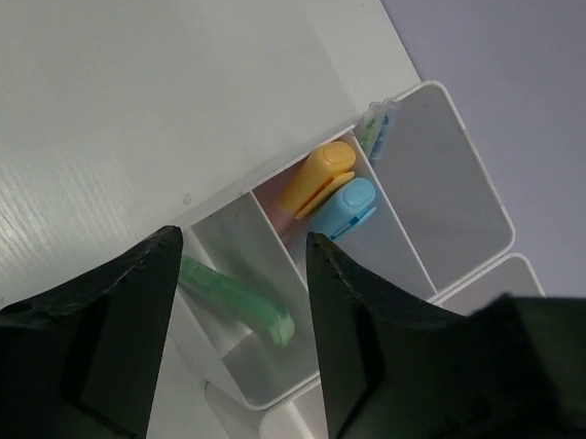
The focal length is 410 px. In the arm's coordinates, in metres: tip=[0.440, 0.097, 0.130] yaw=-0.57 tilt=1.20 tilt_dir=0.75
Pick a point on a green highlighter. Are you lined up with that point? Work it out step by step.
Green highlighter: at (232, 297)
Where the gripper would land if lowered vertically: (148, 261)
Offset right in the picture ≈ 0.032 m
Offset up in the picture ≈ -0.021 m
Picture right, in the arm's axes = (cos(yaw), sin(yaw)) = (cos(-0.57), sin(-0.57)) = (0.842, -0.540)
Picture up, in the arm's axes = (-sin(yaw), cos(yaw)) = (0.540, 0.842)
Move = offset right × picture right + offset up × picture up = 0.032 × (0.842, -0.540) + (-0.021) × (0.540, 0.842) = (0.016, -0.035) m
Goal = tip + move = (0.440, 0.097) + (0.016, -0.035) = (0.456, 0.062) m
Distance to move = √(0.016² + (-0.035)²) = 0.038 m
Lined up (within 0.02 m)? 0.038 ≥ 0.02, so no
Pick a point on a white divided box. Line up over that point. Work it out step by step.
White divided box: at (438, 235)
Where the gripper would land if lowered vertically: (148, 261)
Offset right in the picture ≈ 0.133 m
Offset up in the picture ≈ 0.014 m
Picture right, in the arm's axes = (cos(yaw), sin(yaw)) = (cos(-0.57), sin(-0.57)) = (0.842, -0.540)
Picture up, in the arm's axes = (-sin(yaw), cos(yaw)) = (0.540, 0.842)
Move = offset right × picture right + offset up × picture up = 0.133 × (0.842, -0.540) + 0.014 × (0.540, 0.842) = (0.120, -0.060) m
Goal = tip + move = (0.440, 0.097) + (0.120, -0.060) = (0.560, 0.037) m
Distance to move = √(0.120² + (-0.060)²) = 0.134 m
Lined up already (within 0.02 m)? 0.134 ≥ 0.02, so no
